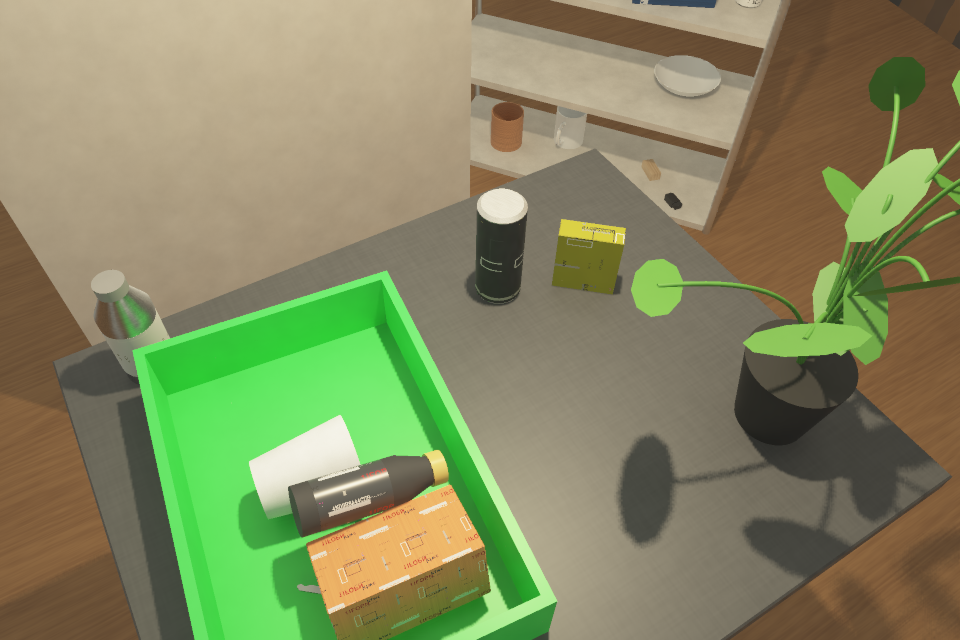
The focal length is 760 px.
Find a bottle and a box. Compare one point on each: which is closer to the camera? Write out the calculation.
Bottle: pixel (125, 318), depth ≈ 72.1 cm
Box: pixel (400, 567), depth ≈ 59.4 cm
Compare the depths: 59.4 < 72.1
Answer: box
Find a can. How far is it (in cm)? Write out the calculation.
Position in the image: (500, 245)
Edge pixels: (476, 245), (523, 247)
Size in pixels = sqrt((523 - 476)^2 + (247 - 245)^2) = 47 px
Physical size ≈ 5.0 cm
Depth = focal length * physical size / size in pixels = 760 * 5.0 / 47 = 80.9 cm
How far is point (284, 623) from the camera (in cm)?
64.3
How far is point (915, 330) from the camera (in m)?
1.73
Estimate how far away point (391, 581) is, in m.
0.58
